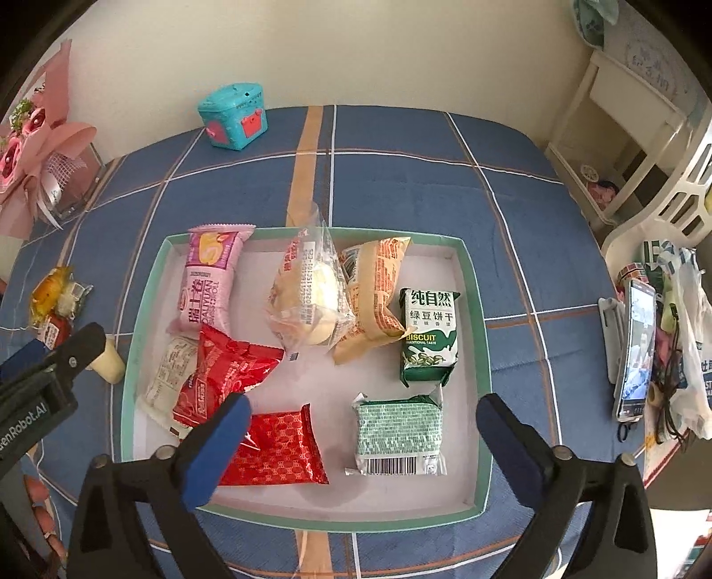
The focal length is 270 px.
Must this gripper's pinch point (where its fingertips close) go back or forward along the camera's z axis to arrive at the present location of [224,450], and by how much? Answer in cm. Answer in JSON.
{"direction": "back", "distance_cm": 5.4}

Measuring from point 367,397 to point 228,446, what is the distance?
13.5 centimetres

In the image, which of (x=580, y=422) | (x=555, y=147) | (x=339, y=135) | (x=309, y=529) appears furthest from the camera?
(x=555, y=147)

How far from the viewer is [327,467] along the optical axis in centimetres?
18.0

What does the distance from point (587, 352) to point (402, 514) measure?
255 millimetres

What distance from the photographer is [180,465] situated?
56mm

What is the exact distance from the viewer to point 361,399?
18.4 cm

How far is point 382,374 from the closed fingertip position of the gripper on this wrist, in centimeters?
8.3

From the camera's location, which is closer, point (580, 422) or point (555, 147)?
point (580, 422)

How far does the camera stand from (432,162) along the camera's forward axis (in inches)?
12.31

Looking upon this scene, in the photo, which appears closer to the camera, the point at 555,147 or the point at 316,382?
the point at 316,382

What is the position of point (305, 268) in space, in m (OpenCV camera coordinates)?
(-0.033, -0.027, 0.162)

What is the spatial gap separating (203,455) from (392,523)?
156 millimetres

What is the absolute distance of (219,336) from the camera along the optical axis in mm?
184

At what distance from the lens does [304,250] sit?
163mm

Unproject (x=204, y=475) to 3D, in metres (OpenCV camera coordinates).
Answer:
(-0.047, 0.048, 0.062)

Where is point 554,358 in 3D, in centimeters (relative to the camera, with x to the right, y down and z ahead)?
(19.6, 4.5, 22.4)

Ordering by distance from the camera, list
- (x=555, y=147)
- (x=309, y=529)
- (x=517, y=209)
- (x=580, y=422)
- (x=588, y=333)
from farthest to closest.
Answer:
(x=555, y=147), (x=517, y=209), (x=588, y=333), (x=580, y=422), (x=309, y=529)

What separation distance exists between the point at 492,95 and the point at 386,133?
250mm

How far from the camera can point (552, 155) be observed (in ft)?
1.288

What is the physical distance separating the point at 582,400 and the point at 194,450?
32.2 centimetres

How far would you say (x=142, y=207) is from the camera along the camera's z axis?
26.9cm

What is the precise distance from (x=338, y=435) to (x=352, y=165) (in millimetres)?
293

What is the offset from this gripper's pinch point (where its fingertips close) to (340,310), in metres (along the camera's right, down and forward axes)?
(-0.014, -0.039, 0.043)

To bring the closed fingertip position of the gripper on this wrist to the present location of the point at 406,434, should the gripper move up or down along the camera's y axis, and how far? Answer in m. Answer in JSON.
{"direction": "down", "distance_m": 0.043}

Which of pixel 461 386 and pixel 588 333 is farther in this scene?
pixel 588 333

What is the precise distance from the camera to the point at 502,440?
7.6cm
